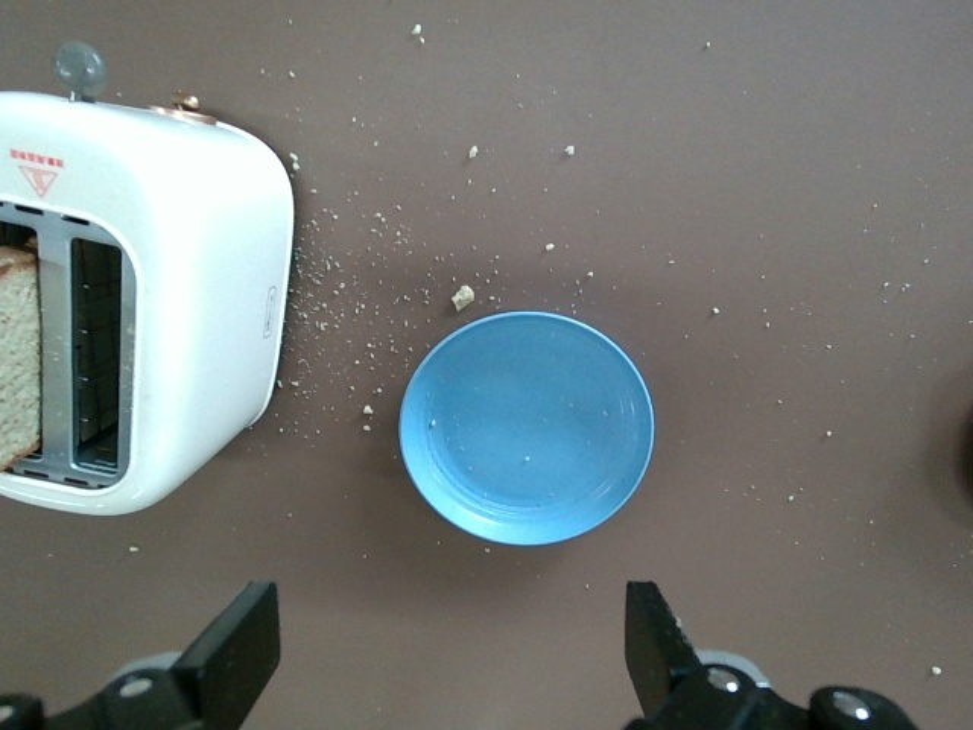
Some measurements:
If the robot moves its gripper to the left, does the gripper head away from the blue plate near <526, 428>?
1: Yes
2: No
-> 1
Imagine someone sliding the blue plate near <526, 428> over to the red warning triangle. Right or left, in the image?
1: right
2: left
-> 2
If the gripper moves 7 inches forward, will its fingertips overshoot the red warning triangle?
1: No
2: Yes
-> 2
In this wrist-camera image, is the red warning triangle farther from the camera than the blue plate near <526, 428> or closer to it?
1: farther
2: closer
-> 2
